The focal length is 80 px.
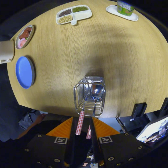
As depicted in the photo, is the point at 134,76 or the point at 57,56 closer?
the point at 134,76

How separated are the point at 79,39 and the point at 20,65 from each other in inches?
15.66

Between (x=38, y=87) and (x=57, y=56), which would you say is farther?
(x=38, y=87)

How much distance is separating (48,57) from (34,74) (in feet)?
0.463

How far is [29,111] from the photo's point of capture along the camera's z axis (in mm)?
788

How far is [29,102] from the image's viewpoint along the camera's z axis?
0.459 metres

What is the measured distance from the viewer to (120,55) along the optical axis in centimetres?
21.6

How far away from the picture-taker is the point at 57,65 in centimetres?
28.7

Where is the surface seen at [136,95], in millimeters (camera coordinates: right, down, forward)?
(204, 49, 239)

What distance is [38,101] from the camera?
0.408m

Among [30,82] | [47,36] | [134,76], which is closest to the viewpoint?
[134,76]

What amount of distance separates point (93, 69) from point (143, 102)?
259mm

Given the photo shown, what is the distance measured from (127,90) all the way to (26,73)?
512mm

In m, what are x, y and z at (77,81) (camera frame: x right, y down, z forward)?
(-0.025, -0.013, 0.286)

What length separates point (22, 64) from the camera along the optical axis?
33.6 centimetres

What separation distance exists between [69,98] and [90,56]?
0.210 meters

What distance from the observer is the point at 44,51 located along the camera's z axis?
28.1cm

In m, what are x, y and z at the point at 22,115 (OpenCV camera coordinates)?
(-0.882, 0.505, 0.744)

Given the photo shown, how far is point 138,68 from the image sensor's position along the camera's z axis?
210 millimetres

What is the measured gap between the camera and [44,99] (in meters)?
0.382

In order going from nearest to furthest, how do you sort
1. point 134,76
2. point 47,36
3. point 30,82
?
point 134,76
point 47,36
point 30,82

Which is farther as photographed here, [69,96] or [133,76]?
[69,96]

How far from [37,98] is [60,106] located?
7.00 inches
